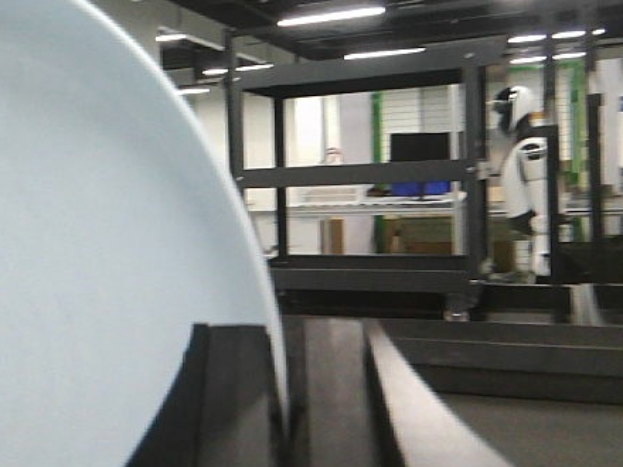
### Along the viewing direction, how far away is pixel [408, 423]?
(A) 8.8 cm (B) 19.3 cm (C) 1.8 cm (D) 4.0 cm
A

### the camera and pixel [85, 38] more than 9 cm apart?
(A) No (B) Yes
B

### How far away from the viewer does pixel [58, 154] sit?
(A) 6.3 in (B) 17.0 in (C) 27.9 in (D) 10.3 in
A

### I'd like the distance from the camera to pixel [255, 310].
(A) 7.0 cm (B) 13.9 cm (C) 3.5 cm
B

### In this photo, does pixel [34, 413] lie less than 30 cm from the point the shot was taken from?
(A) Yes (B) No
A

